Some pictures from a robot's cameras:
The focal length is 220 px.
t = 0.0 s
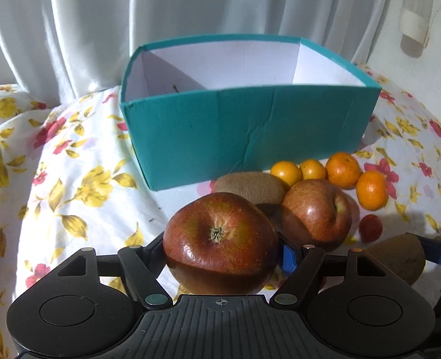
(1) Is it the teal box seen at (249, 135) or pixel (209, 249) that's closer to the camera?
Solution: pixel (209, 249)
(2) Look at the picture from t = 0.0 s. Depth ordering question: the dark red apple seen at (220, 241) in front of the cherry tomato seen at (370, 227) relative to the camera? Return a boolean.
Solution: true
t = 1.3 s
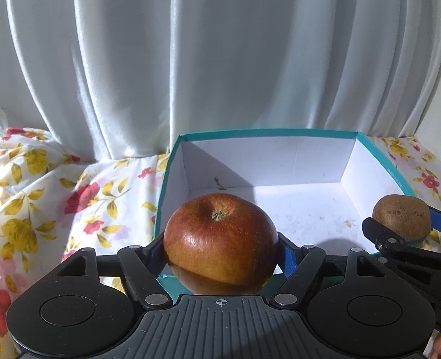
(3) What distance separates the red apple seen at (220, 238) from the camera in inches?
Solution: 3.9
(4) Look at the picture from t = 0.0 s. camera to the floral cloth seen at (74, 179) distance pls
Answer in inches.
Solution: 9.7
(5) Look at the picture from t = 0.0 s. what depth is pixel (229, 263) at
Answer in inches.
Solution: 3.9
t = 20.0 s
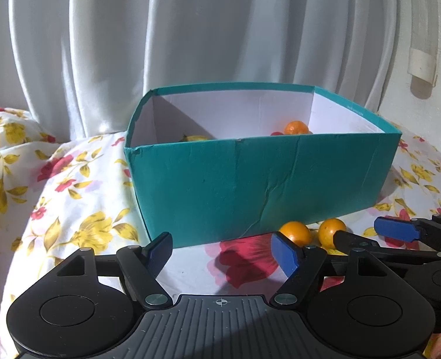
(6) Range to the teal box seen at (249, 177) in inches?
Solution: 6.7
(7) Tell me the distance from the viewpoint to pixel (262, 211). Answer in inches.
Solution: 7.7
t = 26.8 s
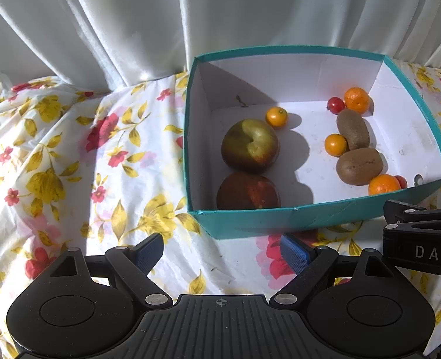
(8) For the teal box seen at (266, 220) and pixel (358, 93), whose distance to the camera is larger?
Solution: pixel (358, 93)
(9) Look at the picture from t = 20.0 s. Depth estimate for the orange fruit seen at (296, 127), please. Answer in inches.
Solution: 14.2
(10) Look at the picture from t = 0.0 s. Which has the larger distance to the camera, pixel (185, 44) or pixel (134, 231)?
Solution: pixel (185, 44)
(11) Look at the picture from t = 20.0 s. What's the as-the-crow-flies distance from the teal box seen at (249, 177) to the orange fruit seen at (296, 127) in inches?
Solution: 9.3
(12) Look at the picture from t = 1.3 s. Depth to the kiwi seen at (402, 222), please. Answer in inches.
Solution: 5.1
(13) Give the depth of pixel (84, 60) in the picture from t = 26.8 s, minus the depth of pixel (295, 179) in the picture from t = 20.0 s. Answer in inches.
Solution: 6.1
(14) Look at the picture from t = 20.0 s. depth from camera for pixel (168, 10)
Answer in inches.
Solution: 12.2
